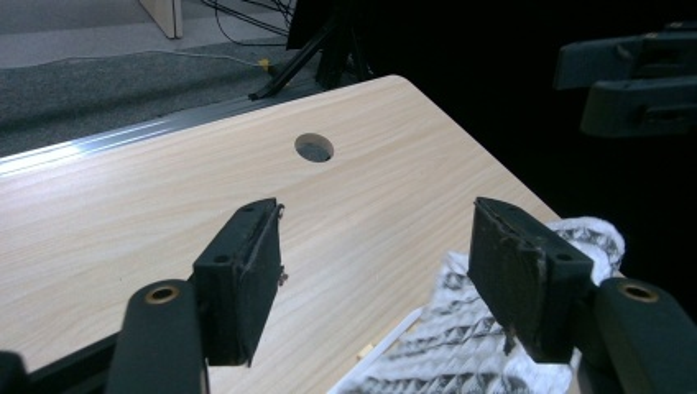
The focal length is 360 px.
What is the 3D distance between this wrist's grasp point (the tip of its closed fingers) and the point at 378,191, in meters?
0.32

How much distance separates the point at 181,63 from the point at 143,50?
0.14 m

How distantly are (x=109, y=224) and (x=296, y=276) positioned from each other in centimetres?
17.0

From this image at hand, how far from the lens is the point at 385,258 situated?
0.37 m

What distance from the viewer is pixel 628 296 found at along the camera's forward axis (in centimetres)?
6.1

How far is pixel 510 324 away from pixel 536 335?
11 mm

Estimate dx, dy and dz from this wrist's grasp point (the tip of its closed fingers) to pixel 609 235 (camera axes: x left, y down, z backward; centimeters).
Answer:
(-12.4, 1.2, -6.8)

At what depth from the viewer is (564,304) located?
6.9cm

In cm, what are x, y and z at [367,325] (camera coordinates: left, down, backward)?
(-1.7, 11.6, -32.2)

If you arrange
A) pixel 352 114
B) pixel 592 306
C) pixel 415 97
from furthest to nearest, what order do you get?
1. pixel 415 97
2. pixel 352 114
3. pixel 592 306

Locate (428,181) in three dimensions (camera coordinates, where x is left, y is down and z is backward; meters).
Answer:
(-0.103, -0.021, -0.464)

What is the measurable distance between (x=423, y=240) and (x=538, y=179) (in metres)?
0.88

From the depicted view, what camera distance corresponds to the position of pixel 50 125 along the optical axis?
3.476ft

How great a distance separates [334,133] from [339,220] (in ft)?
0.45

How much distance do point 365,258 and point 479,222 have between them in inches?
10.85

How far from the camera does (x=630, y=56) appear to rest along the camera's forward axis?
0.20 metres

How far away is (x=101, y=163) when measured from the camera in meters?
0.34

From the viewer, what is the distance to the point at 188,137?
1.289 ft

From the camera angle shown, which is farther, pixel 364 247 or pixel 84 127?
pixel 84 127

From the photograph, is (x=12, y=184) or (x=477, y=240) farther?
(x=12, y=184)

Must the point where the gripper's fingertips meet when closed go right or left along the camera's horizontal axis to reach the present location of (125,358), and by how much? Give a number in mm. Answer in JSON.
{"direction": "left", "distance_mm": 42}

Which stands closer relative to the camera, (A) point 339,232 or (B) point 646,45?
(B) point 646,45

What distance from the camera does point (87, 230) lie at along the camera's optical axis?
300 mm

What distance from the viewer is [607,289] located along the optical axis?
0.207 feet

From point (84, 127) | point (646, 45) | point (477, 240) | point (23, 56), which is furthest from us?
point (23, 56)

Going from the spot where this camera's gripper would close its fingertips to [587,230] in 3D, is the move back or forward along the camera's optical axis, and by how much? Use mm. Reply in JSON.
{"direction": "forward", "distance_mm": 71}

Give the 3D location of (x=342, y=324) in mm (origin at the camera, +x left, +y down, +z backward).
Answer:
(5, 113, -317)
